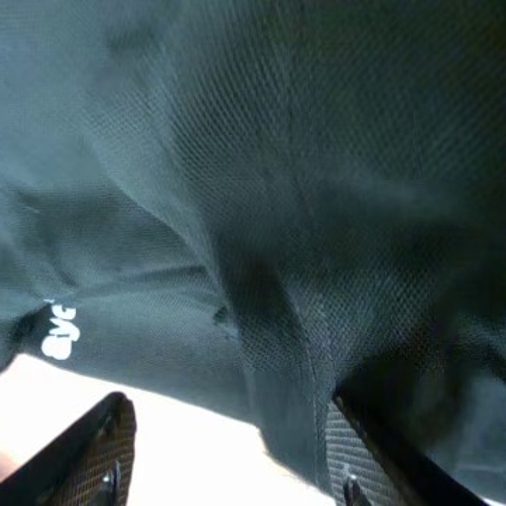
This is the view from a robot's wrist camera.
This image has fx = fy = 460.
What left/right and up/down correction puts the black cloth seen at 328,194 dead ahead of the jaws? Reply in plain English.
Getting the TCP in line with the black cloth seen at 328,194 takes 18 millimeters to the right and 46 millimeters up.

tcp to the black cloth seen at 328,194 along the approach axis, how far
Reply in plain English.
The gripper's remaining advance to be level with the black cloth seen at 328,194 is 8 millimeters.

